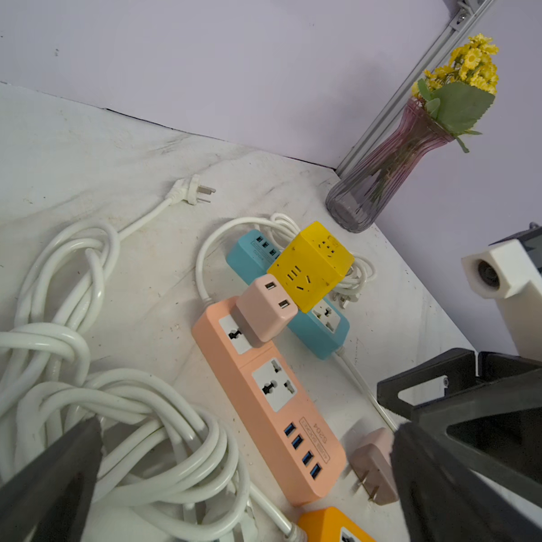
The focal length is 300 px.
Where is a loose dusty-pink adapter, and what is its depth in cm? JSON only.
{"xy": [372, 461], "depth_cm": 26.4}
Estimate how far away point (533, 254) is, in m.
0.20
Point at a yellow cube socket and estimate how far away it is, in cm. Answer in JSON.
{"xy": [310, 265], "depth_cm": 31.1}
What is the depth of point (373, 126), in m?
0.72
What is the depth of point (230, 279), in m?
0.34
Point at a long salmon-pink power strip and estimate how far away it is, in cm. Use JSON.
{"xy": [270, 399], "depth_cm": 24.3}
